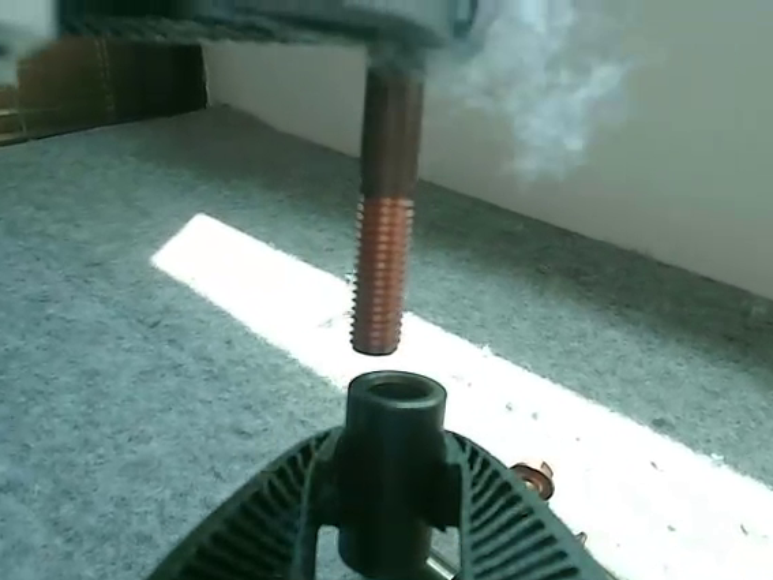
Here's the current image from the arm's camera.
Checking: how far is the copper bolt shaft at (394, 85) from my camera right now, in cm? 9.3
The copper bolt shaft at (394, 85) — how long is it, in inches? 1.8
